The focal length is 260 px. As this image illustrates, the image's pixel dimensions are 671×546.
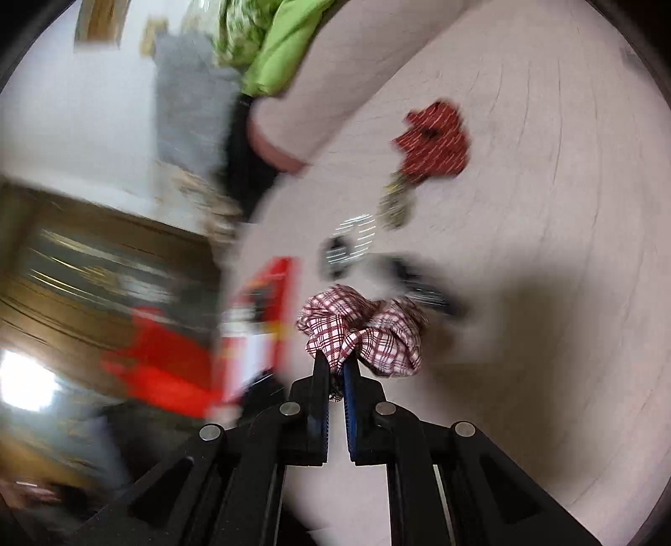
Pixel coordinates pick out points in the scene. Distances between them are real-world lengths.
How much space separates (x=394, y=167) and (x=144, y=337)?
75.3 centimetres

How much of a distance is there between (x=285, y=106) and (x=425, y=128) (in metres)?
0.448

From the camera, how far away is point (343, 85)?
1.337 feet

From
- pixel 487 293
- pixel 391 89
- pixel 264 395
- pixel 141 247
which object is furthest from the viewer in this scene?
pixel 141 247

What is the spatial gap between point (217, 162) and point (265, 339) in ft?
2.252

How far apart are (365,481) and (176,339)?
0.765 m

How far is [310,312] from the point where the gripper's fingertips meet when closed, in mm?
28

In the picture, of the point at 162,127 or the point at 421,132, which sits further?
the point at 162,127

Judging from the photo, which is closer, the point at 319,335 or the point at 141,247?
the point at 319,335

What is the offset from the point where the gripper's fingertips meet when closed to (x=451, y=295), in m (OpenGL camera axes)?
(0.084, 0.033, -0.041)

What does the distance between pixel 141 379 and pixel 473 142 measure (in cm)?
82.7

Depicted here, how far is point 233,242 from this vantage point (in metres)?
1.026

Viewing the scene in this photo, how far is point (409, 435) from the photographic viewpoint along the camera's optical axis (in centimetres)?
6.2

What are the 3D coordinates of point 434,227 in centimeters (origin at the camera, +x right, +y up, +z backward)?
(8.7, 5.3, -20.2)

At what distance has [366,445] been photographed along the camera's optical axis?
0.208 feet

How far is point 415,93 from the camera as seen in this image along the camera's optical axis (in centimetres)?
26.5

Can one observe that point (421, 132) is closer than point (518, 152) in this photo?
No

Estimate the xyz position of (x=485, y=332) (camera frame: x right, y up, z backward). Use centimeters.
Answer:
(9.6, -2.6, -13.8)

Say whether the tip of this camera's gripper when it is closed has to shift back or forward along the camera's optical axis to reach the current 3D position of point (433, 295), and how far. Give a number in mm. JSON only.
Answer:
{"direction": "forward", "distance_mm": 53}

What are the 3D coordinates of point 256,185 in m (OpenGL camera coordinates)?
(-0.246, 0.342, -0.775)

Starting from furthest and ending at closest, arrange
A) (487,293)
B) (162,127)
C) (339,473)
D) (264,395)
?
1. (162,127)
2. (339,473)
3. (264,395)
4. (487,293)

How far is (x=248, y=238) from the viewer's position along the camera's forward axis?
89.3 centimetres

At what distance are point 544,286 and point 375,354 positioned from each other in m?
0.106

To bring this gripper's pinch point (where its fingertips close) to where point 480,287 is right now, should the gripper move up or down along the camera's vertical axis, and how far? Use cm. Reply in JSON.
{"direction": "up", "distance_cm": 3.8}

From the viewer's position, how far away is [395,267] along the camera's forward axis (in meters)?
0.222

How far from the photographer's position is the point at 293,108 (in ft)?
1.578

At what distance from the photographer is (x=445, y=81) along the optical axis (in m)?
0.216
